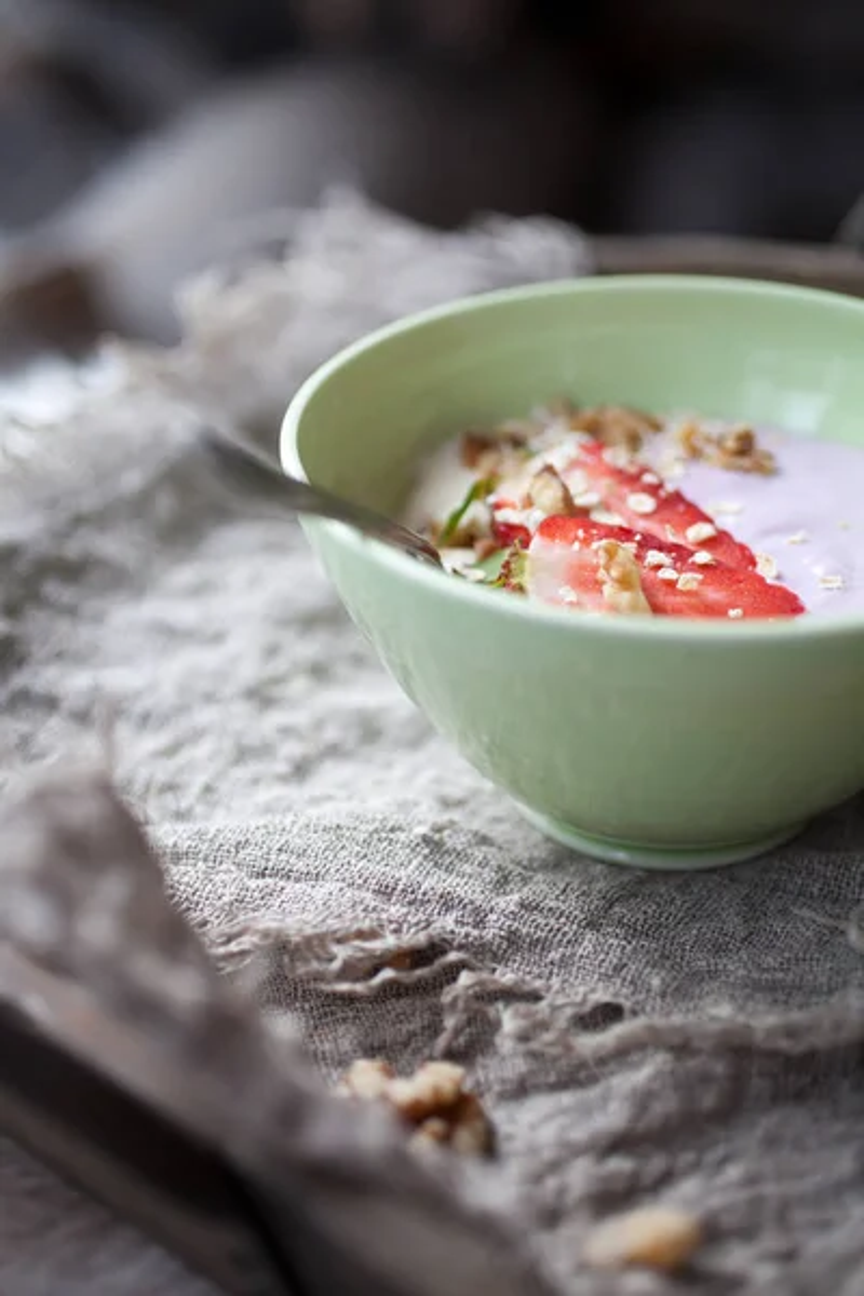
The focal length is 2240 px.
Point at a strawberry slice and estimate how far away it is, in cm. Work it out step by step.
Location: (657, 575)
Endpoints: (528, 551), (802, 605)
Size in the image = sqrt((802 - 528)**2 + (605 - 551)**2) = 279 px
Actual size ~ 4.5 cm
Distance from the camera = focal length * actual size / size in the image = 2240 * 4.5 / 279 = 36.1 cm
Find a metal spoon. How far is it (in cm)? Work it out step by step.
Location: (305, 495)
Endpoints: (201, 446), (439, 558)
Size in the image = sqrt((439 - 201)**2 + (558 - 446)**2) = 263 px
Actual size ~ 4.0 cm
Distance from the camera = focal length * actual size / size in the image = 2240 * 4.0 / 263 = 34.1 cm
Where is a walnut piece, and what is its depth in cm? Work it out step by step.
Location: (426, 1102)
Endpoints: (348, 1068), (493, 1135)
Size in the image = sqrt((493 - 348)**2 + (1135 - 1068)**2) = 160 px
Actual size ~ 2.3 cm
Distance from the camera = focal length * actual size / size in the image = 2240 * 2.3 / 160 = 32.2 cm
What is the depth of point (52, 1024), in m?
0.30
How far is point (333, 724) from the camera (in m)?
0.41
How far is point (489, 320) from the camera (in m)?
0.43
